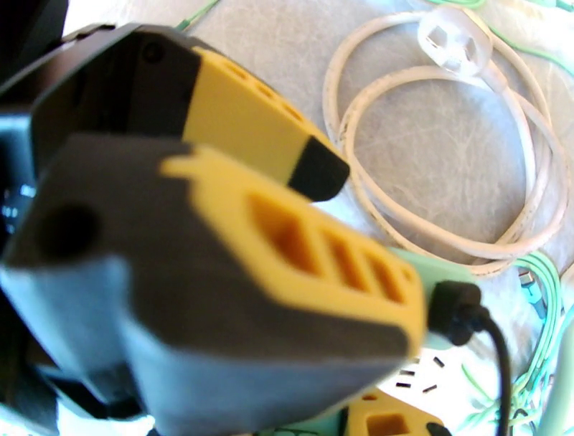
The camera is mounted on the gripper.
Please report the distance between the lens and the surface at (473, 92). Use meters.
Approximately 0.123 metres.
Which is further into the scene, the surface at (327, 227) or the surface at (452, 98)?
The surface at (452, 98).
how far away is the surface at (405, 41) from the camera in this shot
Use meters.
Approximately 0.125 metres.
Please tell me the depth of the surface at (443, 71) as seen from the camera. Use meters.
Approximately 0.123 metres.
